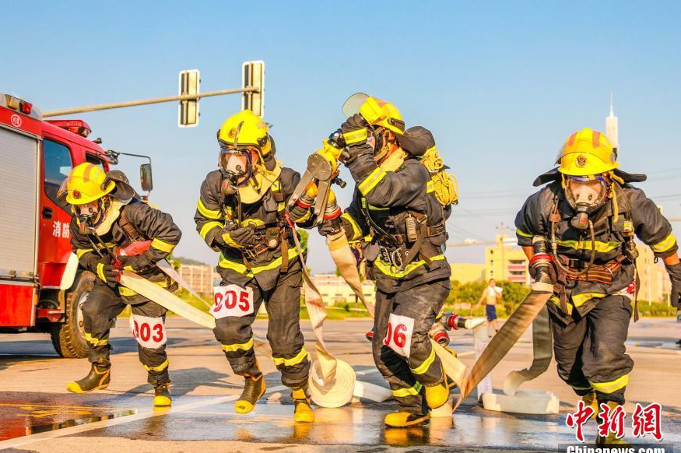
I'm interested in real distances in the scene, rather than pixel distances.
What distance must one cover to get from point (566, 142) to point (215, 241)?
258 centimetres

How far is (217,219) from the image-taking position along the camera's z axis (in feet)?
22.0

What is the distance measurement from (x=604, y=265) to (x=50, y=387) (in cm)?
543

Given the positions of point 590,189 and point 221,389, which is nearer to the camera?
point 590,189

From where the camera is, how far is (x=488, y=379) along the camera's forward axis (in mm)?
7670

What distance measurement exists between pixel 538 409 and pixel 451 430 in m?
1.24

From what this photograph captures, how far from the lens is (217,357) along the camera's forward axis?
515 inches

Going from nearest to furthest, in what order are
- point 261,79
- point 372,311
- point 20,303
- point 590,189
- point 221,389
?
point 590,189, point 372,311, point 221,389, point 20,303, point 261,79

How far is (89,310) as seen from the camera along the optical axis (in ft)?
25.5

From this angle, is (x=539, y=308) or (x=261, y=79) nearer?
(x=539, y=308)

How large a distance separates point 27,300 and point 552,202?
25.4 ft

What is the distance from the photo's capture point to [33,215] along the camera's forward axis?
1177cm

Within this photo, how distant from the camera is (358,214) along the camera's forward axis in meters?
6.78

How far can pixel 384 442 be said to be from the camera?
18.4 ft

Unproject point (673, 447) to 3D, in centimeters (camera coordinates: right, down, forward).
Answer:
(199, 132, 546)

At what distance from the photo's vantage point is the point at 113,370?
1055cm

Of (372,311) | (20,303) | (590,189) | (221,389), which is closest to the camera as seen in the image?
(590,189)

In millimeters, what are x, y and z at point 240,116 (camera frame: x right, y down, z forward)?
(-727, -798, 6611)

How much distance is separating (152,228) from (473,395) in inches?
128

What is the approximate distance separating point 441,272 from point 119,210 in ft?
9.36

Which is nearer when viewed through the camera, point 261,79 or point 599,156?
point 599,156

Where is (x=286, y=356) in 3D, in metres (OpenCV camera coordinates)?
(-0.40, 0.96, 6.69)

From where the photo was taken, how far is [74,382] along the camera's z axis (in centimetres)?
810
